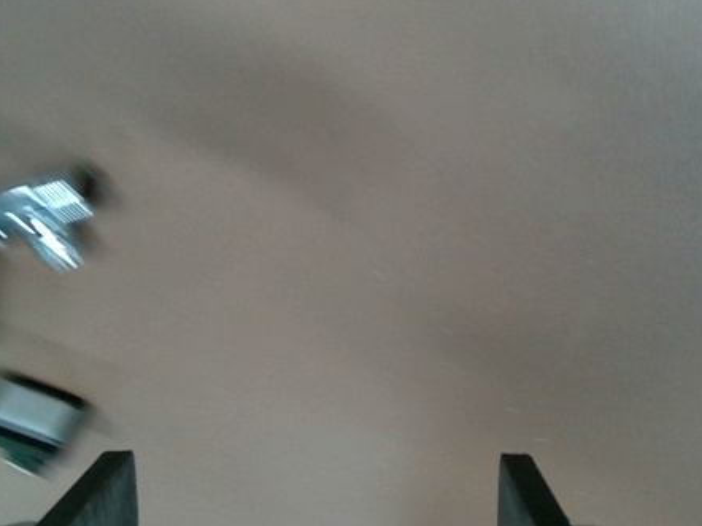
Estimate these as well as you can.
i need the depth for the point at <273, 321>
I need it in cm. It's 28.7cm away.
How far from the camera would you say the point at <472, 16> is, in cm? Around 20.6cm.
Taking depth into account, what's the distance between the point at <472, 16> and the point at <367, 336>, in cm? They're about 14.5cm apart.
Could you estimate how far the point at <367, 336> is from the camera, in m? That's 0.285m.
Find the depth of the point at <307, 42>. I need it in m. The point at <307, 42> sits about 0.216m away.
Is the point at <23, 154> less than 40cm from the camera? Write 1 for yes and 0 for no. 1
